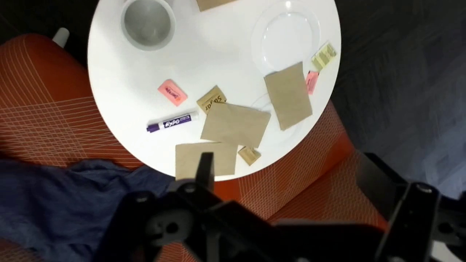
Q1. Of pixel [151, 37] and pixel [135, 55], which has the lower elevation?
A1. Pixel [135, 55]

